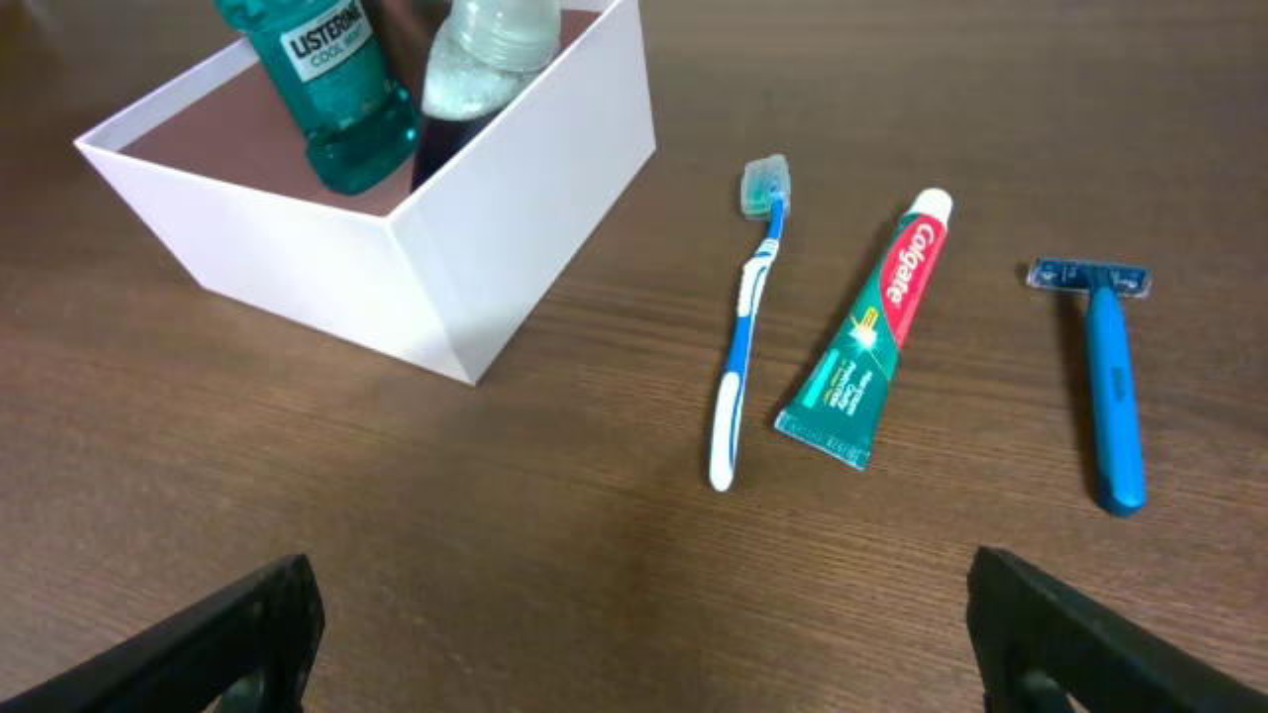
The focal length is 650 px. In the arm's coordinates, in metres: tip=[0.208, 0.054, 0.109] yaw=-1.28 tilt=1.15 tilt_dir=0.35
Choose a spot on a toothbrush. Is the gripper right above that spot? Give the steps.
Toothbrush: at (767, 181)
Going straight down, the gripper lands: below the image
Gap right in the image ≈ 0.055 m
Gap up in the image ≈ 0.244 m
Image right, in the arm's axes = (cos(yaw), sin(yaw)) = (cos(-1.28), sin(-1.28)) = (0.287, -0.958)
Image up, in the arm's axes = (-sin(yaw), cos(yaw)) = (0.958, 0.287)
Move = gap right · image right + gap up · image up = 0.055 · (0.287, -0.958) + 0.244 · (0.958, 0.287) = (0.250, 0.017) m
New position = tip + move = (0.208, 0.054) + (0.250, 0.017) = (0.458, 0.071) m
Length of the move = √(0.250² + 0.017²) = 0.251 m
Lined up (within 0.02 m)? 0.251 ≥ 0.02, so no
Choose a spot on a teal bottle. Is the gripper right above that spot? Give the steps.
Teal bottle: at (319, 50)
Going straight down, the gripper lands: below the image
Gap right in the image ≈ -0.169 m
Gap up in the image ≈ 0.303 m
Image right, in the arm's axes = (cos(yaw), sin(yaw)) = (cos(-1.28), sin(-1.28)) = (0.287, -0.958)
Image up, in the arm's axes = (-sin(yaw), cos(yaw)) = (0.958, 0.287)
Move = gap right · image right + gap up · image up = -0.169 · (0.287, -0.958) + 0.303 · (0.958, 0.287) = (0.242, 0.249) m
New position = tip + move = (0.208, 0.054) + (0.242, 0.249) = (0.450, 0.303) m
Length of the move = √(0.242² + 0.249²) = 0.347 m
Lined up (within 0.02 m)? 0.347 ≥ 0.02, so no
